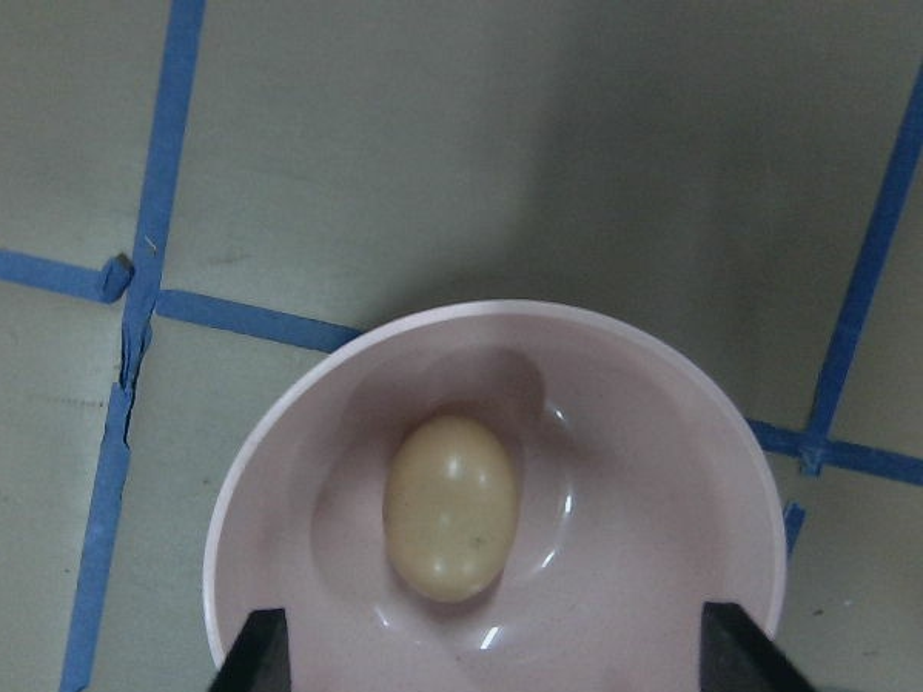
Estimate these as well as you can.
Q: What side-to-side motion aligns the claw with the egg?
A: 0.008 m left
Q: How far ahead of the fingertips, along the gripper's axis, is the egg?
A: 0.042 m
